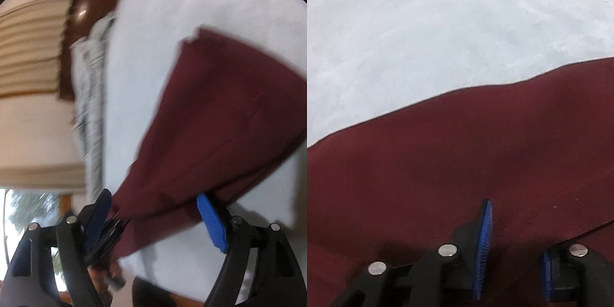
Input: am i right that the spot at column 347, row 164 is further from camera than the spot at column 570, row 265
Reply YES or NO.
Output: YES
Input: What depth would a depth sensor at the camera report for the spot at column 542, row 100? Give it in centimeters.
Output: 16.3 centimetres or so.
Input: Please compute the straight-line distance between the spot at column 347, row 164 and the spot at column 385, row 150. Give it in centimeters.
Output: Estimated: 3.6 centimetres.
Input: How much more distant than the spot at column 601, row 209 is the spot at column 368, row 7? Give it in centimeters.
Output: 15.5 centimetres more distance.
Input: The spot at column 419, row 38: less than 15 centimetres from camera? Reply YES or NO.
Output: NO
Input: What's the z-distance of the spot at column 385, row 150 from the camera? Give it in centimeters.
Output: It's roughly 17.0 centimetres from the lens.
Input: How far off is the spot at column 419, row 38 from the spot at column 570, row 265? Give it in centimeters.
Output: About 24.9 centimetres apart.
